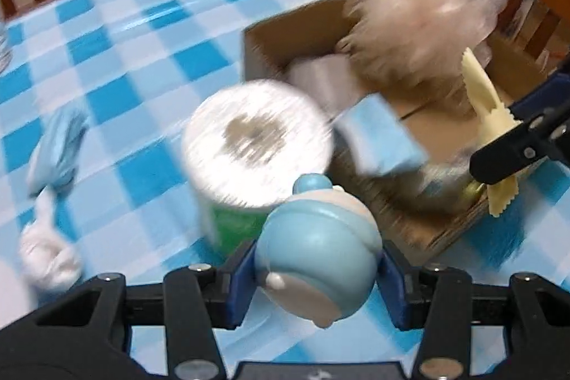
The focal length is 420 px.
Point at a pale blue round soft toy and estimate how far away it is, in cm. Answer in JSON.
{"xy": [318, 249], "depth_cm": 12.2}
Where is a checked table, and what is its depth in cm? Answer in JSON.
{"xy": [145, 87], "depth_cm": 42.5}
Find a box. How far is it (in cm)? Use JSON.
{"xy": [279, 38], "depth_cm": 40.3}
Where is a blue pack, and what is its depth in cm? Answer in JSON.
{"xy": [378, 136], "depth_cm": 31.9}
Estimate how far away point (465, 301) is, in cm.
8.2
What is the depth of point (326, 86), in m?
0.399
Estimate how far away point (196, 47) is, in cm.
47.0
